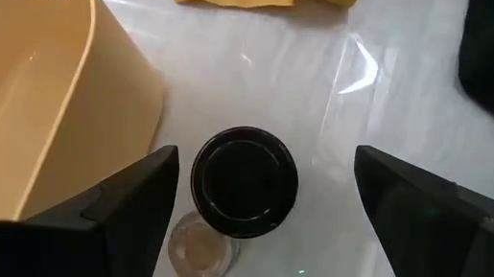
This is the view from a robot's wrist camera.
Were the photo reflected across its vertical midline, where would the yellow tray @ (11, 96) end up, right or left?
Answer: right
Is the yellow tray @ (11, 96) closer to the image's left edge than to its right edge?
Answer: yes
